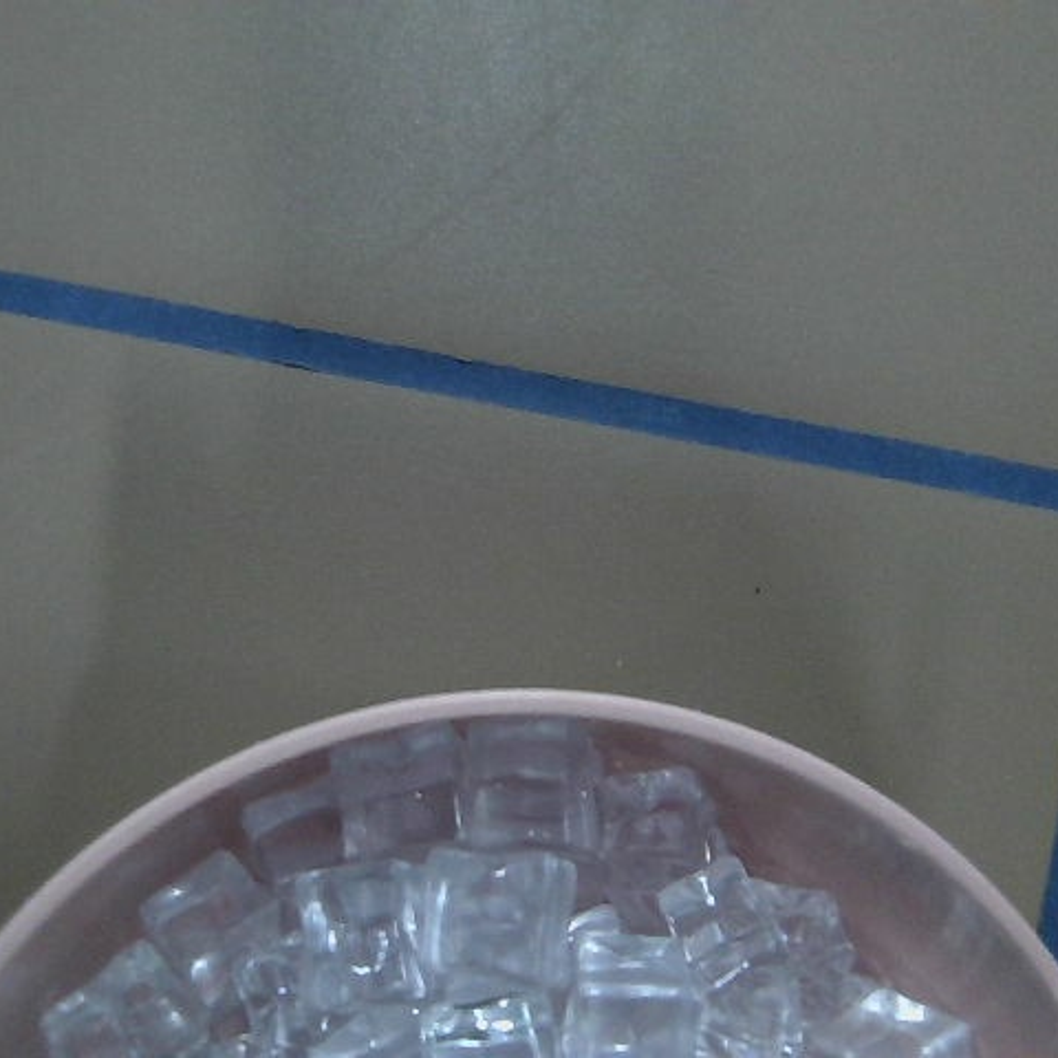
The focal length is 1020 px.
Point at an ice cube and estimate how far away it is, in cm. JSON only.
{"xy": [397, 776], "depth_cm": 19.0}
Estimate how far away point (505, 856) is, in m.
0.188
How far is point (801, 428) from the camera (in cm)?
25.4
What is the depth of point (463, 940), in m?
0.187
